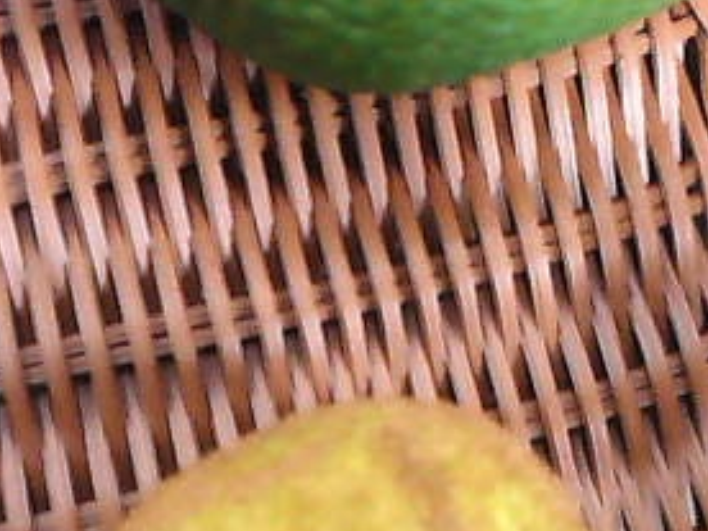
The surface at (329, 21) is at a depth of 0.122 meters.
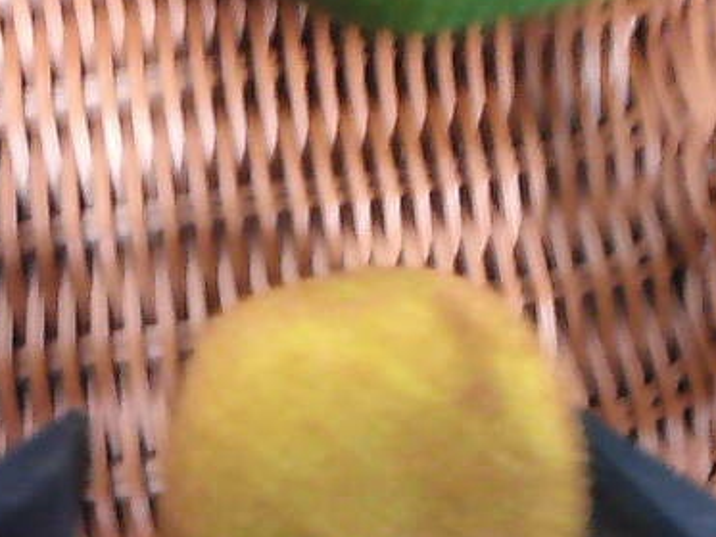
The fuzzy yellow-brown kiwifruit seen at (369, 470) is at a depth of 0.095 meters.
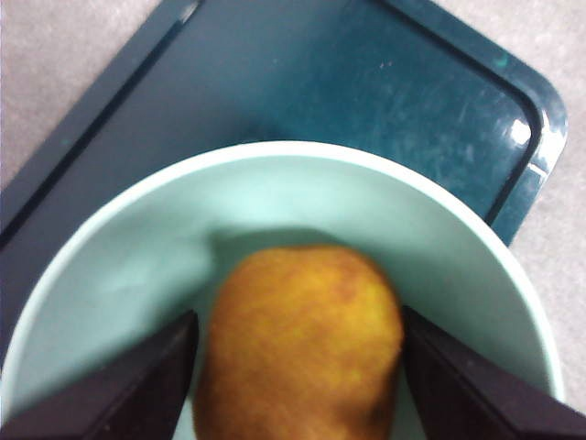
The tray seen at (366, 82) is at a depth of 0.169 meters.
